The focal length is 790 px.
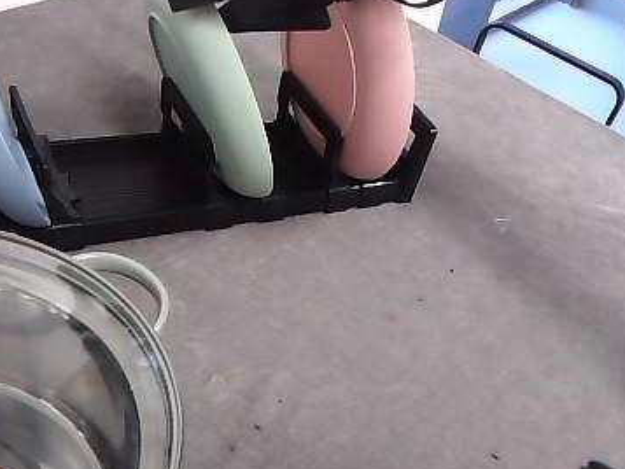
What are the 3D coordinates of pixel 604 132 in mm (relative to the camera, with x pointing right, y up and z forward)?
(338, 117, 944)

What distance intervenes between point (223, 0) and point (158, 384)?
288 millimetres

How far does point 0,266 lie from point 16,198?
0.133 metres

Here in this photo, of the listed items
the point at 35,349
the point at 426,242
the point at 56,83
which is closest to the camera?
the point at 35,349

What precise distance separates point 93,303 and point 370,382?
0.790ft

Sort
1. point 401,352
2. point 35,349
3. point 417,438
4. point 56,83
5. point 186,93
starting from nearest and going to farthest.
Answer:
point 35,349 → point 417,438 → point 401,352 → point 186,93 → point 56,83

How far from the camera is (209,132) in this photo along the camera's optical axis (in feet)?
2.047

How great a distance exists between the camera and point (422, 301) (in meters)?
0.651

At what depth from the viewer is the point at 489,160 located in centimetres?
84.4

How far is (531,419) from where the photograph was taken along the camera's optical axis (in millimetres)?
576

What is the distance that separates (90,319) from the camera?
39.4 cm

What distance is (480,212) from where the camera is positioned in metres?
0.767

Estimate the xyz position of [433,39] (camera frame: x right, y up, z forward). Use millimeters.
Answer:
(153, 247, 1040)

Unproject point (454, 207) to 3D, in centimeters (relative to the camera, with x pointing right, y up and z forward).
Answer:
(13.5, 2.5, 76.3)

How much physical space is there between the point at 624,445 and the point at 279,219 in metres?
0.327

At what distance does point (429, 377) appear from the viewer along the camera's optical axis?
23.06 inches

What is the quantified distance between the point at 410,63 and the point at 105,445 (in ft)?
1.222

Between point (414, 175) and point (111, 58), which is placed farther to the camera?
point (111, 58)

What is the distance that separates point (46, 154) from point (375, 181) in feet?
0.924

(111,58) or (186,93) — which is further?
(111,58)

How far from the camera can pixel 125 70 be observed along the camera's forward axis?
820mm

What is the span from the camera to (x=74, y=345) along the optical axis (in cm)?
40.6

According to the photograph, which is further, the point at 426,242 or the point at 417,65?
the point at 417,65
